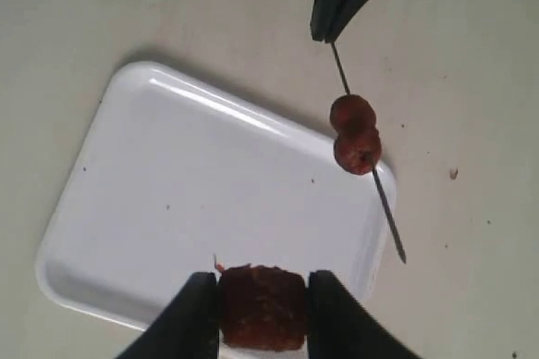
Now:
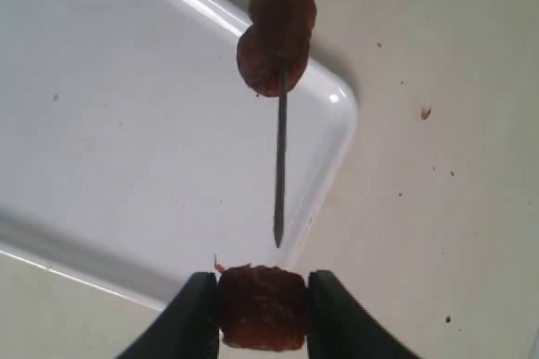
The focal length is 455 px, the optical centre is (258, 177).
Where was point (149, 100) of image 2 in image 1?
[230, 198]
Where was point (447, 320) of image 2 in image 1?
[514, 356]
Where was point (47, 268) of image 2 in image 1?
hidden
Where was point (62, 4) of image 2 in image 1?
[163, 139]
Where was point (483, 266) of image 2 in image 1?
[537, 301]
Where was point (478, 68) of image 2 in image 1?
[492, 130]
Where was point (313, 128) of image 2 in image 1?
[361, 200]
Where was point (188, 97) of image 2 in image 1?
[258, 191]
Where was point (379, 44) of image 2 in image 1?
[403, 125]
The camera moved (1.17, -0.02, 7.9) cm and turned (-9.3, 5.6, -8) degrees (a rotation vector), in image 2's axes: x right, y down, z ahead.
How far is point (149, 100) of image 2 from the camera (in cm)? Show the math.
In image 1: (230, 198)
Lens distortion: small
With the camera's turn undone = (230, 198) rotated by (9.3, -5.6, 8) degrees = (187, 117)
Shift in x = 187 - 149 = 38 px
Pixels from centre = 187 - 258 = -71 px
Depth = (focal length * move right - pixels from centre * move ahead) / shift = (455 * 1.17 - (-71) * 7.9) / 38 = (532.35 - (-560.9)) / 38 = 1093.25 / 38 = 28.8 cm
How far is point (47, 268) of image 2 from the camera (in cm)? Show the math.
In image 1: hidden, so can't triangulate
Depth by eye ≈ 26.8 cm
